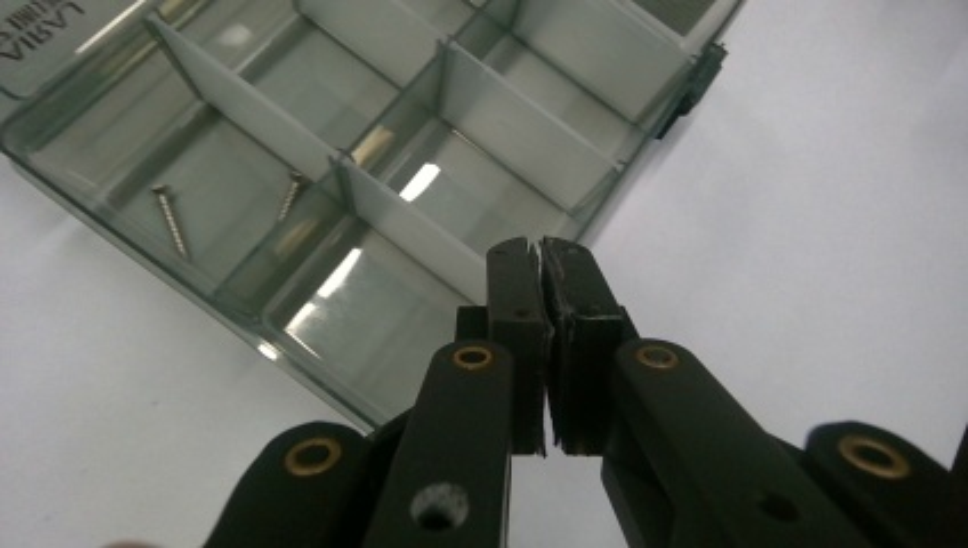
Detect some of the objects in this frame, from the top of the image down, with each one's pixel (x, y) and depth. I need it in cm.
- clear plastic compartment box: [329, 181], 13.6 cm
- metal screw: [163, 195], 15.8 cm

